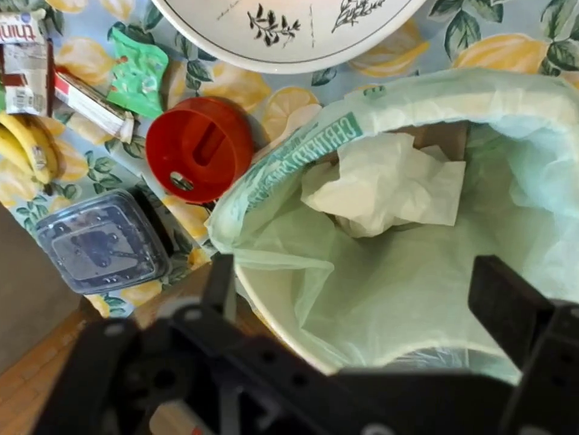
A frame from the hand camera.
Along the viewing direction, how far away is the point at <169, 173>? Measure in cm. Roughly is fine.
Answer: The distance between the lens and the point at <169, 173> is 57 cm.
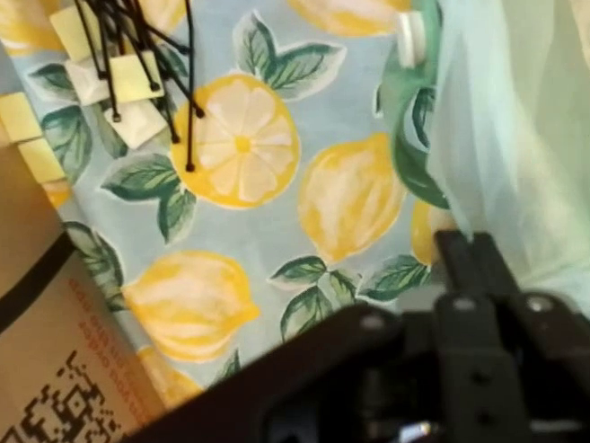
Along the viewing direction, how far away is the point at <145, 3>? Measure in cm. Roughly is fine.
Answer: The distance between the lens and the point at <145, 3> is 34 cm.
